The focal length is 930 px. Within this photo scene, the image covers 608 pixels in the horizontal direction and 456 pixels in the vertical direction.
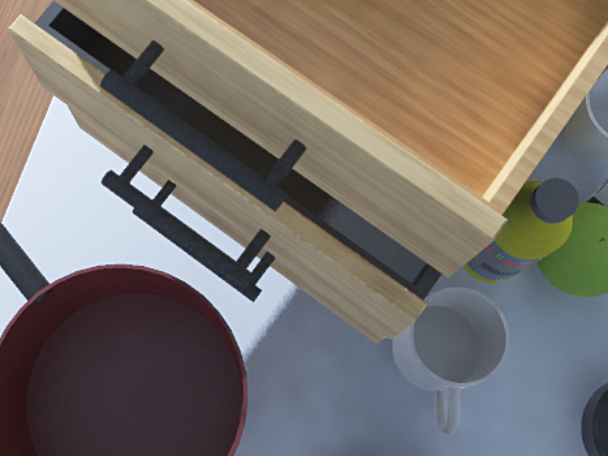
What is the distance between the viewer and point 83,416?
79.8cm

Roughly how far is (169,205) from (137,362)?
0.146m

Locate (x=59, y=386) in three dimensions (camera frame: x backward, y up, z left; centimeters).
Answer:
(-80.2, -13.8, 21.3)

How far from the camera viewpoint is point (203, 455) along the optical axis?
2.615ft

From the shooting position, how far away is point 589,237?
785 mm

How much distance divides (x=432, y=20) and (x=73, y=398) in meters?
0.464

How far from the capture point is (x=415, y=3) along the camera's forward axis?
53.8 cm

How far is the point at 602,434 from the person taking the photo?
0.789 meters

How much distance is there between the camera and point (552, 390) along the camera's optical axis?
83.0 centimetres

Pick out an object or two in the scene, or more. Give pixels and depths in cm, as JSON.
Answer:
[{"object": "mug", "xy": [452, 348], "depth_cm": 82.9}, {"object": "pot", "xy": [102, 379], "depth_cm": 80.6}]

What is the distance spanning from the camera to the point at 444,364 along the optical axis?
825mm

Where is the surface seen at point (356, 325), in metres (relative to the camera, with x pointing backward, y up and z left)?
(-0.698, -0.072, -0.038)

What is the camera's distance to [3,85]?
167.3cm
